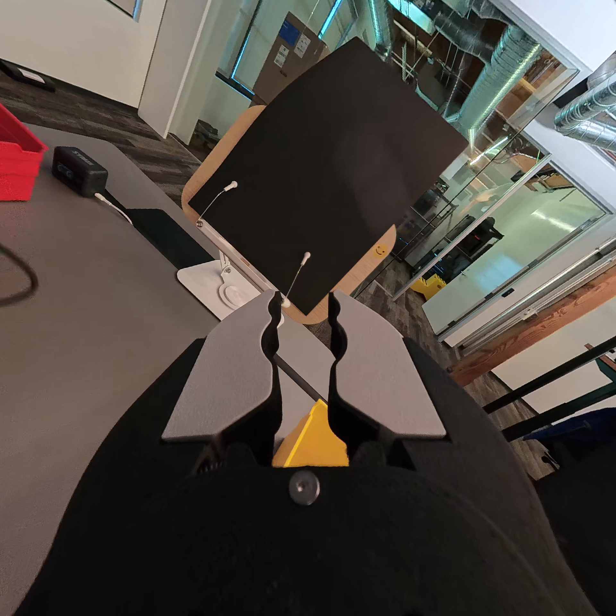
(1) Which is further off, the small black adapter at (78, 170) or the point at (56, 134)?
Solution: point at (56, 134)
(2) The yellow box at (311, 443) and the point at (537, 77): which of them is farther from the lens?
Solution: point at (537, 77)
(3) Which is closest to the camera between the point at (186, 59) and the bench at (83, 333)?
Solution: bench at (83, 333)
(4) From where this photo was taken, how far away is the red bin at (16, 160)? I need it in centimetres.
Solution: 37
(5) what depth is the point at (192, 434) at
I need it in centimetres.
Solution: 6
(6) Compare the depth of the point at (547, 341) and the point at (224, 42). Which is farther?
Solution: point at (547, 341)
